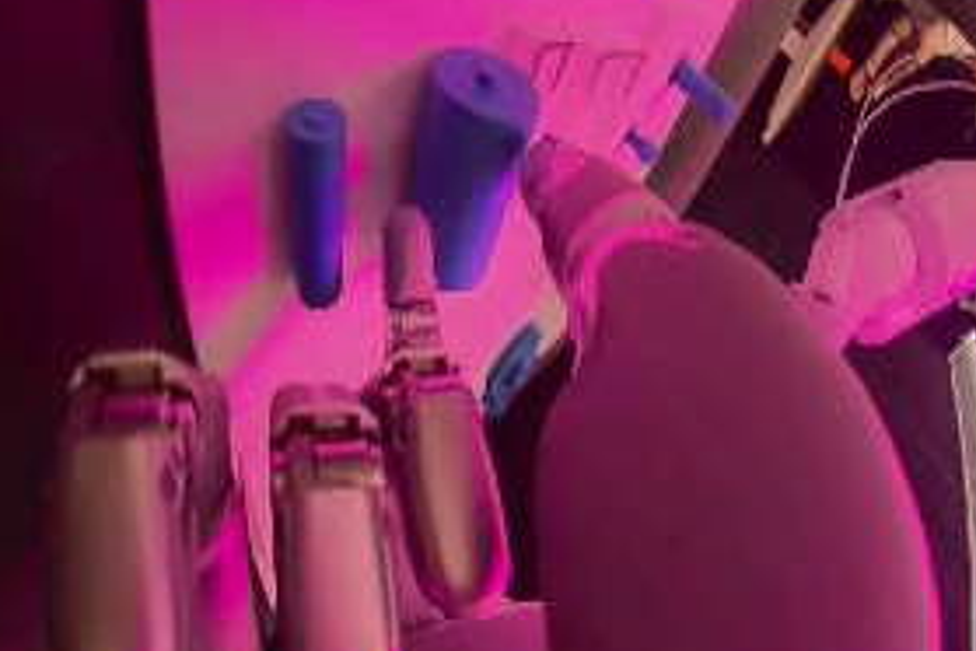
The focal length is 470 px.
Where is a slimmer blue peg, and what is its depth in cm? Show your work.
Pixel: (316, 197)
Edge pixels: (313, 99), (313, 309)
Apparent size = 309 - 99 = 210 px
Physical size: about 4.8 cm
Distance from the camera = focal length * physical size / apparent size = 470 * 4.8 / 210 = 10.7 cm
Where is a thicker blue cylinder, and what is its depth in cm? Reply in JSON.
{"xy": [470, 162], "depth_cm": 13.1}
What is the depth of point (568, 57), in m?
0.160
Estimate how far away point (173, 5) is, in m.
0.064
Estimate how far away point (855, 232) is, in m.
0.379
